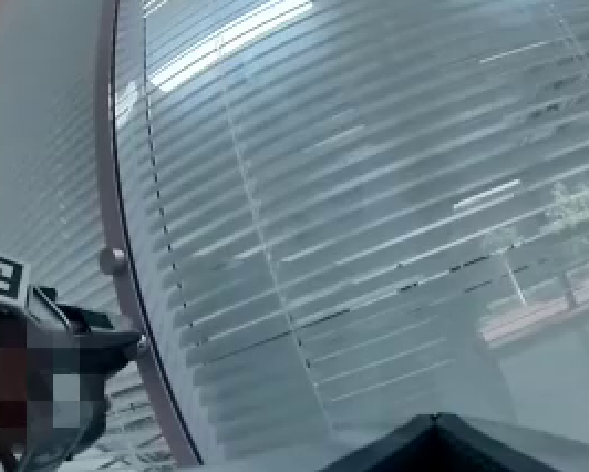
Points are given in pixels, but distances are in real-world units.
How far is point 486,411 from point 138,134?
1.742ft

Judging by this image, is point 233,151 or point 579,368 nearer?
point 579,368

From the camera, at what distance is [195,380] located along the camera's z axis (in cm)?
39.1

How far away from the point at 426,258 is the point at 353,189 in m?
0.10

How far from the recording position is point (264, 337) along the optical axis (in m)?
0.35

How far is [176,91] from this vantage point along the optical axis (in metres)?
0.45

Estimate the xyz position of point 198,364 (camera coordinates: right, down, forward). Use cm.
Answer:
(-11.6, 14.3, 39.0)

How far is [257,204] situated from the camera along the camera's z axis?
0.37 m

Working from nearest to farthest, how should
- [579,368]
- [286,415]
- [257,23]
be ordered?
[579,368] → [286,415] → [257,23]

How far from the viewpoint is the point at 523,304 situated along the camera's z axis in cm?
24.0

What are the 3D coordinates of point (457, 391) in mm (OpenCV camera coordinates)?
(139, 144, 260)

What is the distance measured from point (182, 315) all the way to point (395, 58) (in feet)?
1.20

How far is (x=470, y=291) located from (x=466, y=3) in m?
0.31

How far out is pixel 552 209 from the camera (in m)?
0.23

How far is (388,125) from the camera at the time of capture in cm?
31.4

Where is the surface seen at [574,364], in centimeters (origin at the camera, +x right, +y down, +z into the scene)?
(24.0, 11.8, 21.1)

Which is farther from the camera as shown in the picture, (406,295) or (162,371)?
(162,371)

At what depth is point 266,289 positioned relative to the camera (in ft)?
1.17

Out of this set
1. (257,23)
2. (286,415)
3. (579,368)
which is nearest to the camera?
(579,368)

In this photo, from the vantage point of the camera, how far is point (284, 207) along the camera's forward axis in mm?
356

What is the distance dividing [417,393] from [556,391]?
13.3cm

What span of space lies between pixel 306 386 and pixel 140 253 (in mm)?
253

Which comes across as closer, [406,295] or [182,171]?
[406,295]
